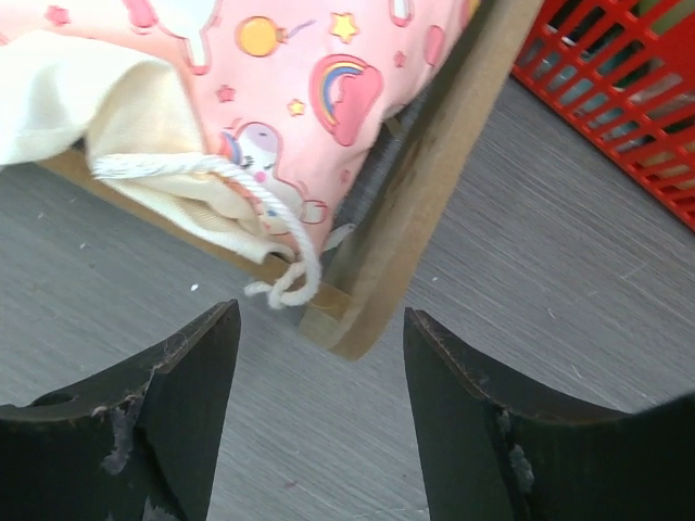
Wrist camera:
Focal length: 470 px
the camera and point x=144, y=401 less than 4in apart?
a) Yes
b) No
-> a
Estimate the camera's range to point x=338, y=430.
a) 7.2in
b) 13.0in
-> b
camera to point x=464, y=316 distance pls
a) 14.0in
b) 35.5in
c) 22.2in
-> a
